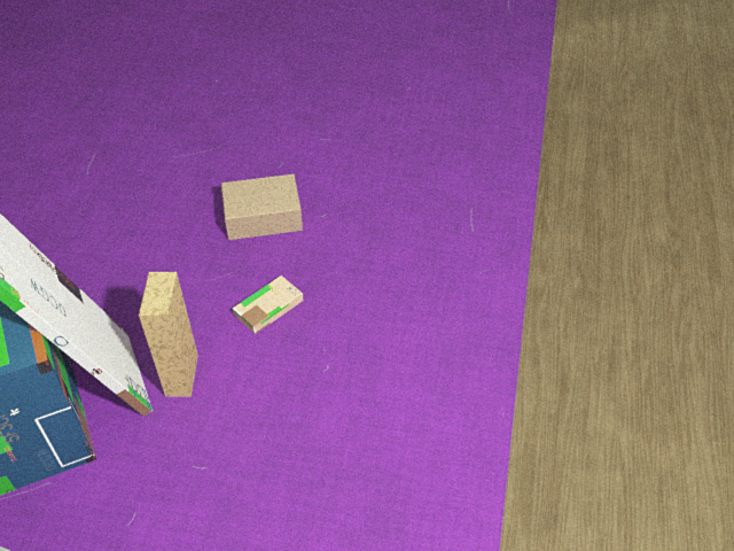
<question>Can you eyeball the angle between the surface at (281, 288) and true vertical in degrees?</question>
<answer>90</answer>
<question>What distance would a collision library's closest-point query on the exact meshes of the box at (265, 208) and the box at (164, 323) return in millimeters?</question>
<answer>127</answer>
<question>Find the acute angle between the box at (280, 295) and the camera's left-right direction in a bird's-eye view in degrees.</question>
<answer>44</answer>
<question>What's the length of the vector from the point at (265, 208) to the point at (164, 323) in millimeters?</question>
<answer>195</answer>
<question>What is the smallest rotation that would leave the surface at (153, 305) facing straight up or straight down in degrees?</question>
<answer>0</answer>
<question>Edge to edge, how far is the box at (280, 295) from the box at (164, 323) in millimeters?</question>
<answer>45</answer>
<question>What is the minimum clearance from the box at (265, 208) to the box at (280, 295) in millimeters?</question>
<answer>59</answer>
